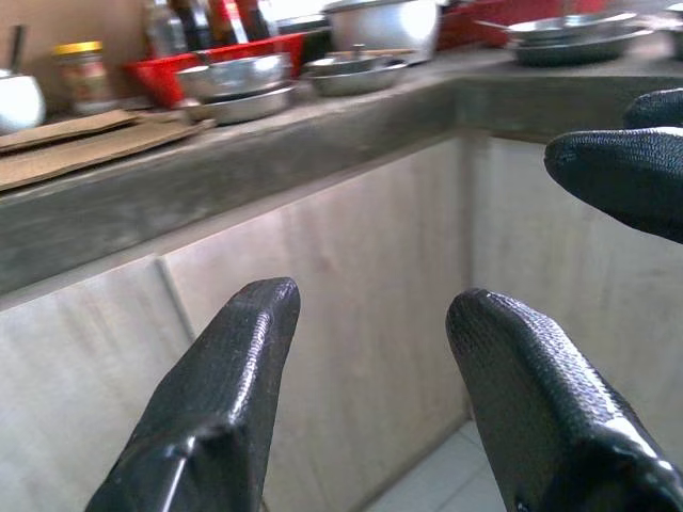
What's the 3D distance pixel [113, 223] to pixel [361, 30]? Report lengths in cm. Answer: ~57.7 cm
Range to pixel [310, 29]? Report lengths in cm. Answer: I'd say 97.2 cm.
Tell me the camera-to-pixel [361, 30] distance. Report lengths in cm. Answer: Estimated at 78.1 cm.
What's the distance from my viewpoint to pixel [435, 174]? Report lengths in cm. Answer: I'd estimate 66.2 cm.
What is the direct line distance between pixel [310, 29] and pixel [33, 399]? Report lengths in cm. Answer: 87.4 cm
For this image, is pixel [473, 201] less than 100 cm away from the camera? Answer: Yes
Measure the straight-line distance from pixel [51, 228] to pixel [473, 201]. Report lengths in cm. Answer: I get 58.8 cm.
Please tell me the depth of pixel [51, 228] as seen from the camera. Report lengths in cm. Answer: Depth: 39.1 cm.
